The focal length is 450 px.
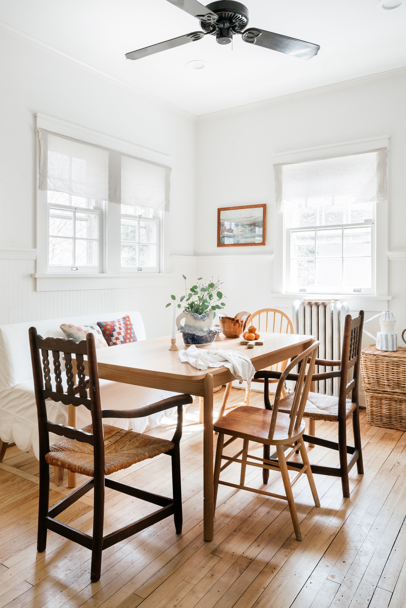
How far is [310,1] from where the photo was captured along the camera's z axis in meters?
2.87

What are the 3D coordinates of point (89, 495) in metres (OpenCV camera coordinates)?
(-0.61, 1.03, 2.45)

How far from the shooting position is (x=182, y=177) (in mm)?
4961

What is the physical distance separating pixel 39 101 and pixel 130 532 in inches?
121

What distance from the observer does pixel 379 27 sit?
318 centimetres

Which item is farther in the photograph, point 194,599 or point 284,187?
point 284,187

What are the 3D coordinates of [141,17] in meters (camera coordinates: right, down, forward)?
(-0.43, -1.97, 3.05)

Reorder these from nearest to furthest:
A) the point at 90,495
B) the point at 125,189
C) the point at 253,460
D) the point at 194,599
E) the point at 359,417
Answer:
the point at 194,599
the point at 90,495
the point at 253,460
the point at 359,417
the point at 125,189

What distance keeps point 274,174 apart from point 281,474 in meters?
3.15

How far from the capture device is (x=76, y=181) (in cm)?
368

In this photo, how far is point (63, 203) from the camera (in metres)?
3.66

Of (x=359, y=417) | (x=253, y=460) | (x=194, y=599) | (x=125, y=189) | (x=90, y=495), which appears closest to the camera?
(x=194, y=599)

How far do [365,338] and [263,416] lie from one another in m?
2.13

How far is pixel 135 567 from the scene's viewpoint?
6.11ft

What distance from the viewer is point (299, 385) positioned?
81.6 inches

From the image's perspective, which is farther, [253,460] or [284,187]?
[284,187]

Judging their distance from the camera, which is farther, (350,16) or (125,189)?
(125,189)

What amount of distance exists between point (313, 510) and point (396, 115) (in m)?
3.32

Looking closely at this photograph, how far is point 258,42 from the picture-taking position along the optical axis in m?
2.59

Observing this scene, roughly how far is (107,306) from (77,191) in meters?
1.03

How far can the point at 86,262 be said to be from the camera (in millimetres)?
3899

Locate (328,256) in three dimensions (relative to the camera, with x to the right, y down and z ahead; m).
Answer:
(1.21, -0.46, 4.37)

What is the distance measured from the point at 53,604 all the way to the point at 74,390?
846 mm
